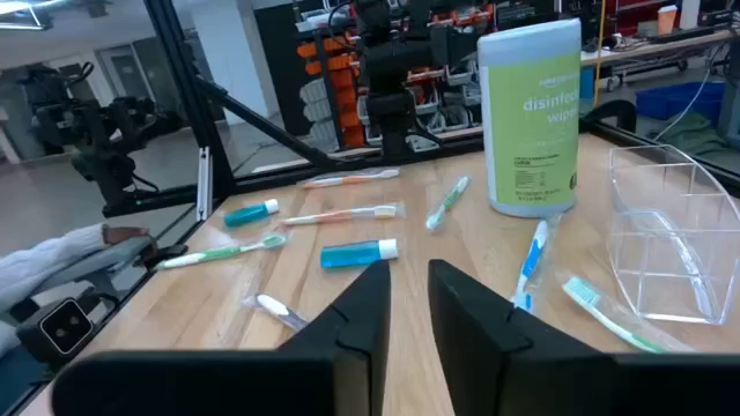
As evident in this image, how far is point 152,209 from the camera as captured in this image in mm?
796

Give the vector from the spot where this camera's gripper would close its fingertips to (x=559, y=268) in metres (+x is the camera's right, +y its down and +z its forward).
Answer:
(0.171, 0.039, 0.251)

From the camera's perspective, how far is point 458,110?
2.30 meters

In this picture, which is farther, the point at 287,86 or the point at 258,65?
the point at 258,65

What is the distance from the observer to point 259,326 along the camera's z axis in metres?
0.36

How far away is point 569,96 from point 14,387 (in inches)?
25.00

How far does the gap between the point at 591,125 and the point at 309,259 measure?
1.901 feet

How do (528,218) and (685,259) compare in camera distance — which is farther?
(528,218)

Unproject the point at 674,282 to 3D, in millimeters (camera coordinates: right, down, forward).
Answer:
(257, 62, 314)

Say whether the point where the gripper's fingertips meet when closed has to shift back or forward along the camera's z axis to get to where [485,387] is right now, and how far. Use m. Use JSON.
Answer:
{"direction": "back", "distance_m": 0.043}

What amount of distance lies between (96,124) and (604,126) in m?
0.94

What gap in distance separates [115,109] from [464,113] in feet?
6.39

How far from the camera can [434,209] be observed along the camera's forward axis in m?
0.53

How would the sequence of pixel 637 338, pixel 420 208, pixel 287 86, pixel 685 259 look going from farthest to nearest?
1. pixel 287 86
2. pixel 420 208
3. pixel 685 259
4. pixel 637 338

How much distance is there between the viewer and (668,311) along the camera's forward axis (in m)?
0.29

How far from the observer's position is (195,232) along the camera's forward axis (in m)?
0.63

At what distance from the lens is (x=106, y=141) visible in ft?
2.39

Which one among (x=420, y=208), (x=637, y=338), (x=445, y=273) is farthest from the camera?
(x=420, y=208)

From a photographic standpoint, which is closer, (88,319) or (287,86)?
(88,319)

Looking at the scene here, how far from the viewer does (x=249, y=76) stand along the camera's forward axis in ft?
16.23

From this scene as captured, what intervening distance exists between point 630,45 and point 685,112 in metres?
0.62

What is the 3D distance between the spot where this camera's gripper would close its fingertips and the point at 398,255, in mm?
326

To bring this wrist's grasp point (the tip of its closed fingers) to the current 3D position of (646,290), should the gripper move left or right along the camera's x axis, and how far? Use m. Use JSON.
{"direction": "right", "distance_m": 0.221}

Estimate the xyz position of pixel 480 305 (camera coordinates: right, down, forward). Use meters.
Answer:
(0.022, 0.019, 0.075)

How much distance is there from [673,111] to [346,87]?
244.2 cm

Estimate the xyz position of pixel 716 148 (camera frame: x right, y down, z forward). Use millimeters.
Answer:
(2277, -402, 2443)

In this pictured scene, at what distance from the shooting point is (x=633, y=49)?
80.45 inches
